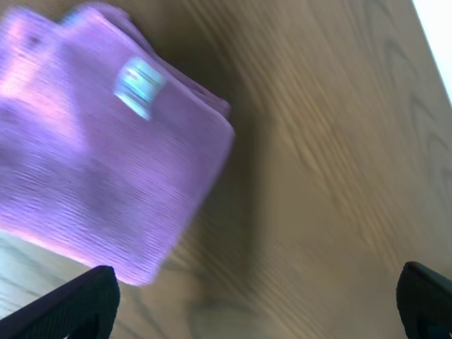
Sideways adjustment for the tag? A rough figure will do.
7 centimetres to the left
Along the gripper's pointing direction, how far is the fingertip plane from the tag? A rough figure will do.
12 centimetres
In the wrist cam view, is the tag up or down from where the gripper points, and by how much? A rough figure will do.
4 centimetres up
